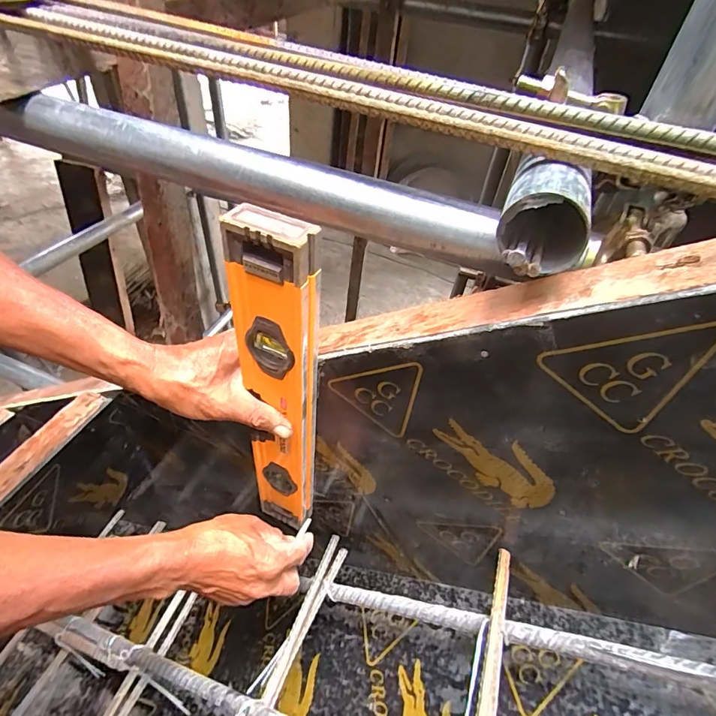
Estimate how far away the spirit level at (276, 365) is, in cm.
38.7
